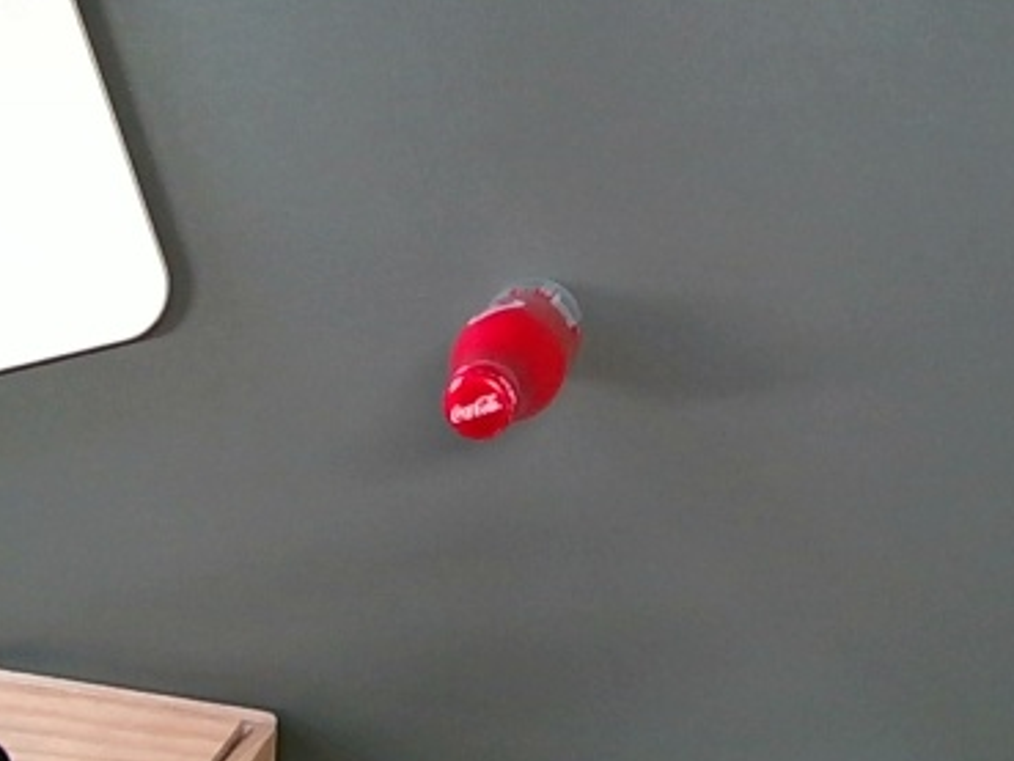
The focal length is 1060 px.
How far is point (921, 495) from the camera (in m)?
0.586
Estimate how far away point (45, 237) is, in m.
0.564
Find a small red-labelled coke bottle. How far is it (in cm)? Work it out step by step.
Position in the image: (512, 355)
Opposite edges: (470, 320), (552, 402)
Apparent size = √((552 - 470)² + (402 - 320)²) = 116 px
Actual size ≈ 5.1 cm
Distance from the camera = focal length × actual size / apparent size = 1060 × 5.1 / 116 = 46.6 cm
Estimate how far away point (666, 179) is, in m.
0.544
